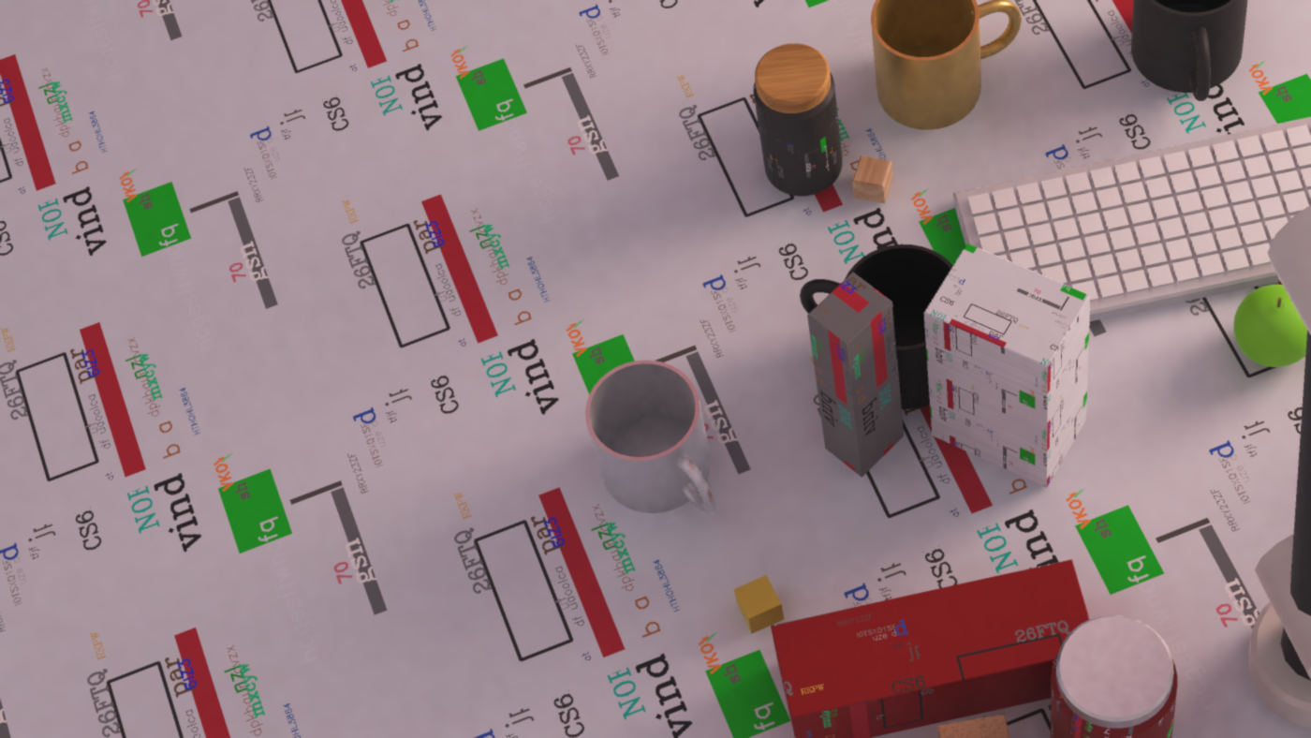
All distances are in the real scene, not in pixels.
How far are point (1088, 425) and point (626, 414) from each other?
13.34 inches

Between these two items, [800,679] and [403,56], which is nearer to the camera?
[800,679]

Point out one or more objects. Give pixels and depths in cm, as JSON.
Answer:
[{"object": "mug", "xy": [651, 438], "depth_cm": 208.9}, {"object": "keyboard", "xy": [1151, 218], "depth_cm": 211.9}]

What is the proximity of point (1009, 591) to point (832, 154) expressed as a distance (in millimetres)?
400

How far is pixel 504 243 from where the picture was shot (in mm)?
2195

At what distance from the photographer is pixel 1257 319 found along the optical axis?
6.647 ft

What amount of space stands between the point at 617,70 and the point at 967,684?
2.054 feet

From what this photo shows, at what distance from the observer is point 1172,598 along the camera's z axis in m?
1.981

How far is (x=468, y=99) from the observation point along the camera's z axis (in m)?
2.269

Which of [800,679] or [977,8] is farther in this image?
[977,8]

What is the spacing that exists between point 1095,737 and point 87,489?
78.9 centimetres

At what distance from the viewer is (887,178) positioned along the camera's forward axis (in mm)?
2160

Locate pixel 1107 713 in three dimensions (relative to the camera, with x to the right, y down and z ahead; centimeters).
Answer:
(28.9, 22.0, 180.3)

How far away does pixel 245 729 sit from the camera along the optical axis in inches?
79.30

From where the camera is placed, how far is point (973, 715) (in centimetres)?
195.4

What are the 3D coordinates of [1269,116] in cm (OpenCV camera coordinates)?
(47.3, -19.4, 217.2)

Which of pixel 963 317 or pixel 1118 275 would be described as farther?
pixel 1118 275

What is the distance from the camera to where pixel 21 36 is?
2.355 meters
